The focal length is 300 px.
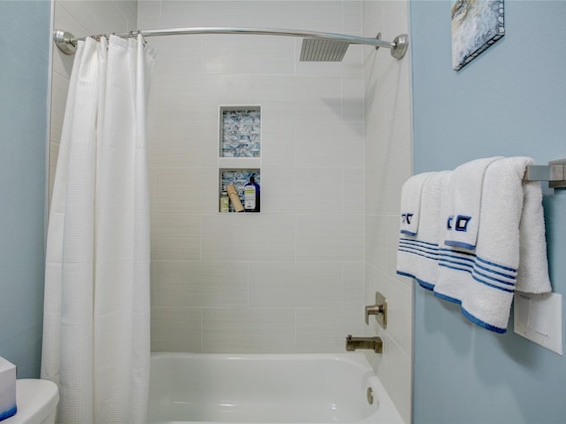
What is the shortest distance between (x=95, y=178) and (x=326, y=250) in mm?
1225

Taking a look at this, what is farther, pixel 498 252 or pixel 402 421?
pixel 402 421

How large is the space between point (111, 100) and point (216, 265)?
102 cm

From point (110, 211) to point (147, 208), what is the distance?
13cm

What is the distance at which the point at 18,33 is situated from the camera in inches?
40.4

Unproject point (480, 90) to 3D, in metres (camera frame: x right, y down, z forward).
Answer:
(0.50, -0.31, 0.75)

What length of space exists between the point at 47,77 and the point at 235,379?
1741 millimetres

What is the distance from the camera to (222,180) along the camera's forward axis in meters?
1.83

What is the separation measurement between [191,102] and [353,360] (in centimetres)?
179

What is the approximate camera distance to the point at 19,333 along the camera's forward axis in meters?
1.04

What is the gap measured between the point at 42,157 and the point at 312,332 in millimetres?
1576

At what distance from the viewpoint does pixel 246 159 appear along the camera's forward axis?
1752 mm

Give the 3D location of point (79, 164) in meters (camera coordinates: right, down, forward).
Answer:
(-0.73, -0.17, 1.05)

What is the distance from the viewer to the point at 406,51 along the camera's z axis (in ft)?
3.89

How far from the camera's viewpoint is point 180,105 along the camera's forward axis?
70.0 inches

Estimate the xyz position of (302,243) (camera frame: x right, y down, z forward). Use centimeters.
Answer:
(12, 19, 177)

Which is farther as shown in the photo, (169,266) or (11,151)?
(169,266)

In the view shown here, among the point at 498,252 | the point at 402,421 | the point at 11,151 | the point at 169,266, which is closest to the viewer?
the point at 498,252

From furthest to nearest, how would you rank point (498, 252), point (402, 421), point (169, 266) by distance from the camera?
point (169, 266) > point (402, 421) > point (498, 252)

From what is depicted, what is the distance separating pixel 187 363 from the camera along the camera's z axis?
5.71 feet

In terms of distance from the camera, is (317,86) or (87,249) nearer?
(87,249)

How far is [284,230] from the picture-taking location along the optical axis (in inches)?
69.6

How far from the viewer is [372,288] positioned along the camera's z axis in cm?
162
